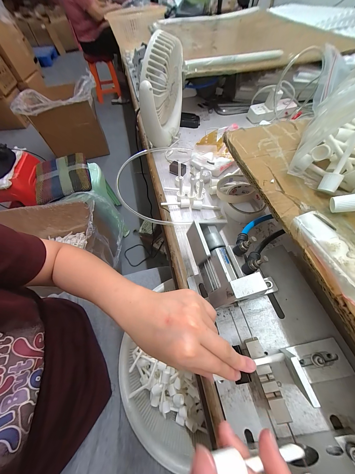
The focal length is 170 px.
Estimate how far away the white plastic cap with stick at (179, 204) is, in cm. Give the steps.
Opposite edges: (160, 203), (190, 203)
Physical span ≈ 6.7 cm
Apparent span = 190 − 160 = 30 px
Depth = focal length × physical span ÷ apparent span = 170 × 6.7 ÷ 30 = 38.0 cm
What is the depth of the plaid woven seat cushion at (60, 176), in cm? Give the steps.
Opposite edges: (35, 185), (89, 171)
Physical span ≈ 28.1 cm
Apparent span = √((89 − 35)² + (185 − 171)²) = 56 px
Depth = focal length × physical span ÷ apparent span = 170 × 28.1 ÷ 56 = 85.3 cm
